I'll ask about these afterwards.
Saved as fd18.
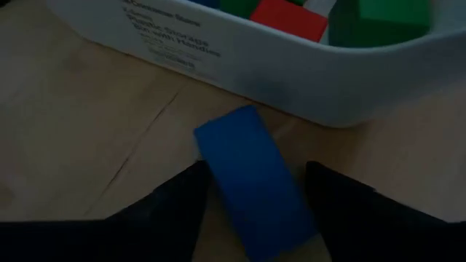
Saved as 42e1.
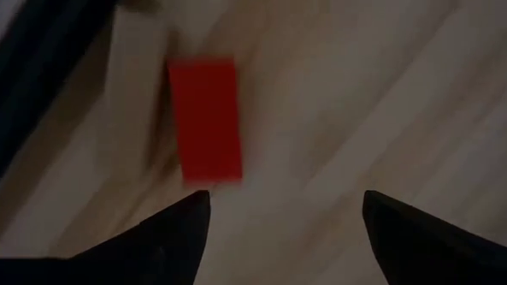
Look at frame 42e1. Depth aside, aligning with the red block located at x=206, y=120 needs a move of 0.04 metres to the left and 0.03 metres up.
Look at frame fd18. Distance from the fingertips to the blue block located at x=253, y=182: 0.02 metres.
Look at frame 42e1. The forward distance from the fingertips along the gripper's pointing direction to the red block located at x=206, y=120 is 0.03 metres.
